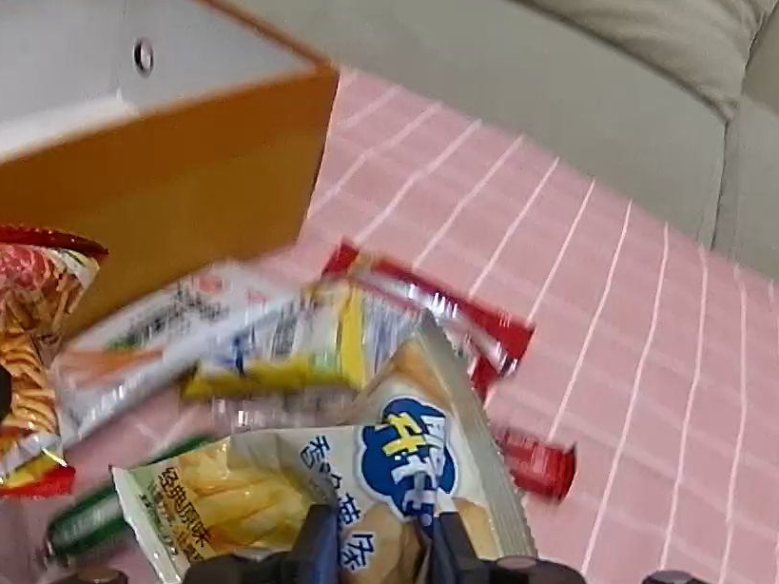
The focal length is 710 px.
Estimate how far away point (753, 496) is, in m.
0.364
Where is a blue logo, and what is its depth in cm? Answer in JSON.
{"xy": [405, 458], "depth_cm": 13.8}
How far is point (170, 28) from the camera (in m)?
0.408
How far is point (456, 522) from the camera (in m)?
0.123
